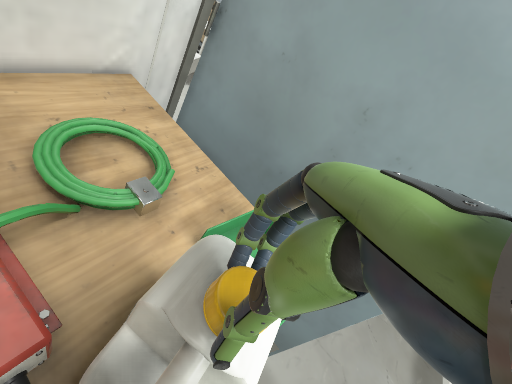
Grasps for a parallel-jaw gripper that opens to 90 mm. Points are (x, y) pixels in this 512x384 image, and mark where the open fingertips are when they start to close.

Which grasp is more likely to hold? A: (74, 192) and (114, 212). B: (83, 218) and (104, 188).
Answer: B

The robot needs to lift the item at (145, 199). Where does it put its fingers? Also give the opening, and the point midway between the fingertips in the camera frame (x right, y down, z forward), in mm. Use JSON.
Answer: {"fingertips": [[148, 172], [176, 178]], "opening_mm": 59, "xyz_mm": [-199, -35, 546]}

